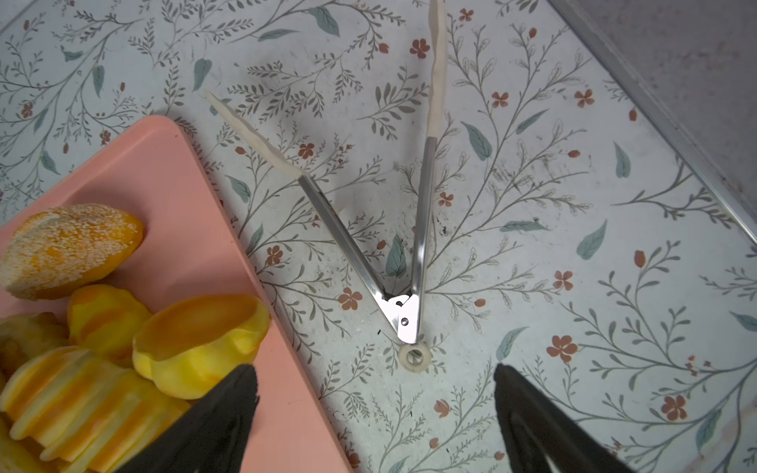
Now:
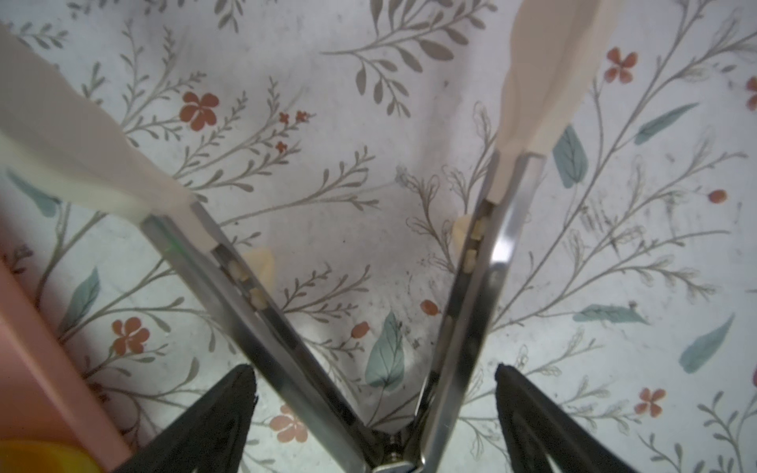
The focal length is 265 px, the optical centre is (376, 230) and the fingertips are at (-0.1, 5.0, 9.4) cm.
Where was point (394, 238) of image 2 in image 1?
[394, 196]
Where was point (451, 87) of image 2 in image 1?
[415, 123]
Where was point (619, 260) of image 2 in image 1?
[521, 195]
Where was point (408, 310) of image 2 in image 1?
[405, 232]
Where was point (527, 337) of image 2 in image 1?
[474, 243]
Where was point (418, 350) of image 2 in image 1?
[413, 254]
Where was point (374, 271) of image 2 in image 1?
[386, 214]
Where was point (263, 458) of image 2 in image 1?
[335, 319]
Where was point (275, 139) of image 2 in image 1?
[337, 157]
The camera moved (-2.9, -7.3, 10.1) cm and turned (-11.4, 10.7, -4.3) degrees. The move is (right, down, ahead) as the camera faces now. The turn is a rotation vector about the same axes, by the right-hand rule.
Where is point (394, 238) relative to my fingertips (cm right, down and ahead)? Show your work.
Match in image 1: (394, 196)
Lens distortion: small
Corrected for the turn = (394, 196) rotated by (11.4, -10.7, 4.3) degrees = (349, 140)
Parallax in y = 140 − 238 = -98 px
Pixels from centre = 140 − 230 = -90 px
Depth = (focal length × move down − pixels from centre × move ahead) / parallax = (265 × (-7.3) − (-90) × 10.1) / (-98) = (-1934.5 − (-909)) / (-98) = -1025.5 / (-98) = 10.5 cm
Right of the camera = (x − centre x) × depth / focal length = (394 − 376) × 10.5 / 265 = 0.7 cm
Down from the camera = (y − centre y) × depth / focal length = (238 − 230) × 10.5 / 265 = 0.3 cm
Offset = (right, down, depth) − fingertips = (0.7, 0.3, 10.5) − (-0.1, 5.0, 9.4) = (0.8, -4.7, 1.1) cm
Between the fingers? no
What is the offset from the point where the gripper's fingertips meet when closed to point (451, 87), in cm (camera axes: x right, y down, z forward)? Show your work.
Match in image 1: (415, 123)
Lens distortion: small
Corrected for the turn = (415, 123) rotated by (11.4, -10.7, 4.3) degrees = (377, 59)
Parallax in x = 377 − 451 = -74 px
Pixels from centre = 377 − 376 = 1 px
Depth = (focal length × move right − pixels from centre × move ahead) / parallax = (265 × (-2.9) − 1 × 10.1) / (-74) = (-768.5 − 10.1) / (-74) = -778.6 / (-74) = 10.5 cm
Right of the camera ≈ 3.0 cm
Down from the camera ≈ -5.3 cm
Offset = (right, down, depth) − fingertips = (3.0, -5.3, 10.5) − (-0.1, 5.0, 9.4) = (3.1, -10.3, 1.1) cm
Between the fingers? no
